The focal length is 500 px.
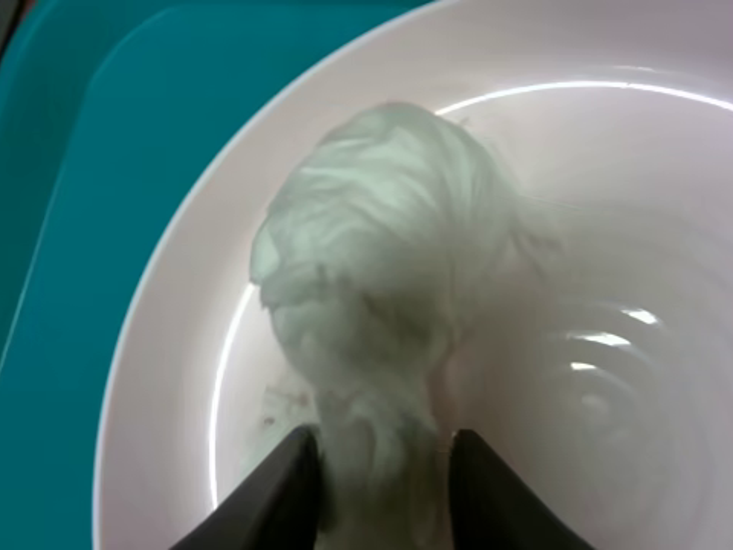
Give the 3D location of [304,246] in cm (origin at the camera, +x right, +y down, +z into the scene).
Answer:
(-1.2, -0.6, 10.1)

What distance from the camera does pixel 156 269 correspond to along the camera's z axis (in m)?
0.106

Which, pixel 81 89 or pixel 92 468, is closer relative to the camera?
pixel 92 468

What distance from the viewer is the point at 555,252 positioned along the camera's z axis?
10.0 cm

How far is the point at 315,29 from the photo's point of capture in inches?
5.30

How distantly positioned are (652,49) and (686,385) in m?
0.065

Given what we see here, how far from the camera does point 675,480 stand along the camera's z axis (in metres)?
0.086

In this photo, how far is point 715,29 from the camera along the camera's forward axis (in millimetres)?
90

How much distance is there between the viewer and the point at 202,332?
0.355 feet

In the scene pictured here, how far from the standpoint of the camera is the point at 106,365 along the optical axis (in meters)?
0.130

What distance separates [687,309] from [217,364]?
0.096m

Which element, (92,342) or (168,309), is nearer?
(168,309)

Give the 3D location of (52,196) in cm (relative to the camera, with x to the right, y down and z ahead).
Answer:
(-9.1, -2.3, 14.5)

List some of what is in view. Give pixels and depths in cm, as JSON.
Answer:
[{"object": "tissue", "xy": [373, 262], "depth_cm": 9.8}]

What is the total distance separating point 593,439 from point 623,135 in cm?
6.1

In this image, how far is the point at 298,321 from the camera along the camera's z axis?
100 millimetres

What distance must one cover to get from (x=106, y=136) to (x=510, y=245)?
11.8 cm

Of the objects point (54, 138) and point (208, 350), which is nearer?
point (208, 350)
